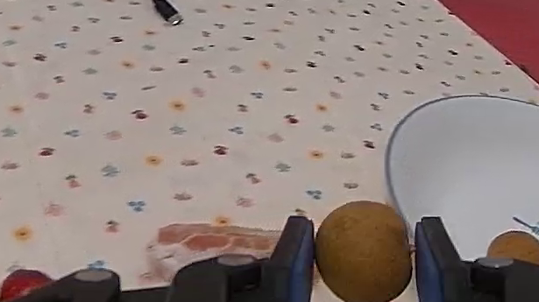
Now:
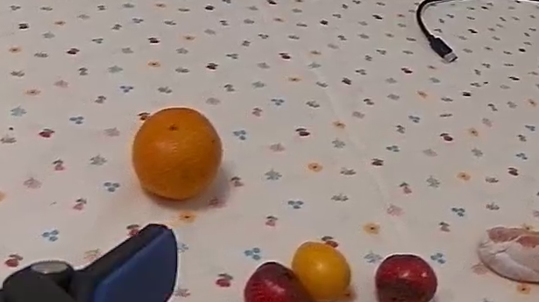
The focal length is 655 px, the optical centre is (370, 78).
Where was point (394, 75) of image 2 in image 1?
[100, 46]
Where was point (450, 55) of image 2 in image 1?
[174, 18]
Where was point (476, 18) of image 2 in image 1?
out of view
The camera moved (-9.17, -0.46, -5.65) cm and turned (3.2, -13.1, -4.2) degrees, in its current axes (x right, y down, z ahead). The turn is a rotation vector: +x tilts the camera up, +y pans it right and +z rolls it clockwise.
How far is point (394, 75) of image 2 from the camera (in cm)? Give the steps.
Match in image 1: (100, 46)
Lens distortion: too large to triangulate
Estimated depth ≈ 46.3 cm
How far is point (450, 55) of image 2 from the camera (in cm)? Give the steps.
Match in image 1: (174, 18)
Lens distortion: too large to triangulate
Estimated depth ≈ 50.9 cm
